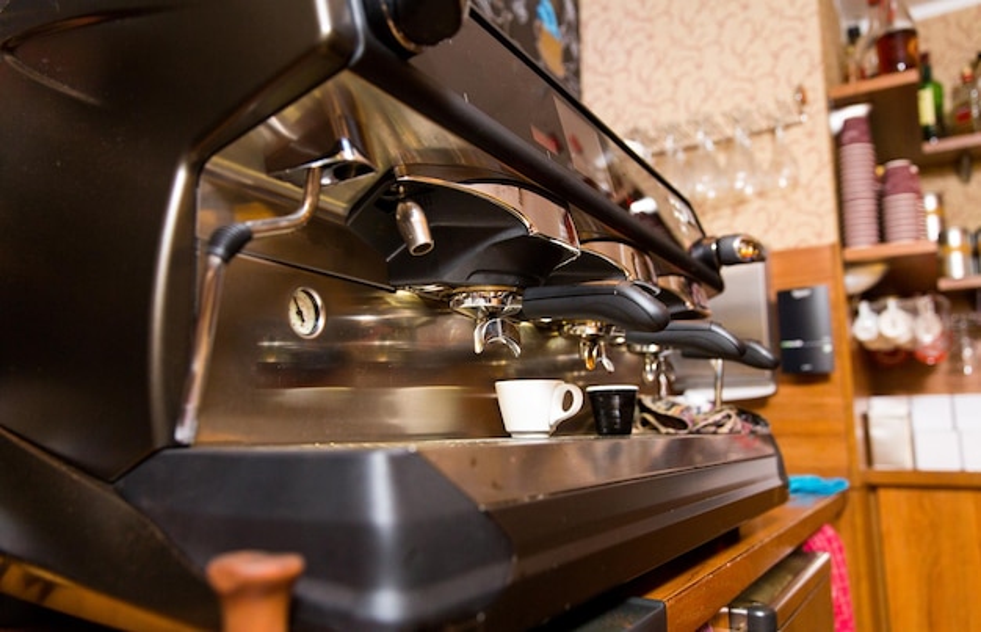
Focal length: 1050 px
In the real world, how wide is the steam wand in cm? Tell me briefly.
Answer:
Somewhere near 1.2 cm.
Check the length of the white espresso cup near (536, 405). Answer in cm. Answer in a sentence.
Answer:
That's around 8.4 cm.
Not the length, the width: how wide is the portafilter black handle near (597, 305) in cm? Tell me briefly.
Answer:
Something like 3.6 cm.
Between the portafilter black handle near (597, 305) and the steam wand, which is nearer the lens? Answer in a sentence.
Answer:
It looks like the steam wand is nearer.
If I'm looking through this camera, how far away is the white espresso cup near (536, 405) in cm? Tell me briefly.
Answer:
Roughly 107.1 cm from the viewpoint.
